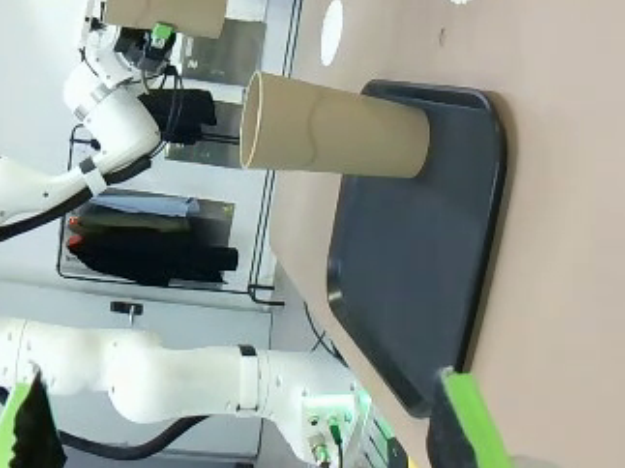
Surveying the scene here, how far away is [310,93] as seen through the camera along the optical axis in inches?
22.90

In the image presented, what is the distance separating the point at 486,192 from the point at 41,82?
407.0 centimetres

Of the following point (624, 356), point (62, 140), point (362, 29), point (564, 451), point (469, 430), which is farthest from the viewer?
point (62, 140)

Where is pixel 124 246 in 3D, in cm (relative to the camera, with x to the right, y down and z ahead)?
(-116.8, 8.4, 427.4)

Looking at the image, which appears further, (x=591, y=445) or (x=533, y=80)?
(x=533, y=80)

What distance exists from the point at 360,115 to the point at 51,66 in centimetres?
391.8

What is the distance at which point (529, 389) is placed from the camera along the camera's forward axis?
1.410ft

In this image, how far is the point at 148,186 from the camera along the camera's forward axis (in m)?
4.36

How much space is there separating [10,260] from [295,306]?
184.7cm

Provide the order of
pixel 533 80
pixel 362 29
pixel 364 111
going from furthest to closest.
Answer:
1. pixel 362 29
2. pixel 364 111
3. pixel 533 80

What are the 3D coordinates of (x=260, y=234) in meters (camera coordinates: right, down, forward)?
(-0.335, 0.007, 4.521)

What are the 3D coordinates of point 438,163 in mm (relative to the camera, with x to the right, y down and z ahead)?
(108, -59, 589)

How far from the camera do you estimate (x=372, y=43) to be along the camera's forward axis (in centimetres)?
79.6

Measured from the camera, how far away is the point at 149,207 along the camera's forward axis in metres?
4.36

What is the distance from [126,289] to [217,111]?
4.203 ft

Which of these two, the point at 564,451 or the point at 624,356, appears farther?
the point at 564,451

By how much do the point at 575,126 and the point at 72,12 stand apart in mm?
4142

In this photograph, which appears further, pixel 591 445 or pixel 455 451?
pixel 591 445

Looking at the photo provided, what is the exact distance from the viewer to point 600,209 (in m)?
0.38

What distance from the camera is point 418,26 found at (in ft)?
2.18

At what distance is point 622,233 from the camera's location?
1.185ft

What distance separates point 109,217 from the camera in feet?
14.01

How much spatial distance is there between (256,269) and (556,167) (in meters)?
4.15
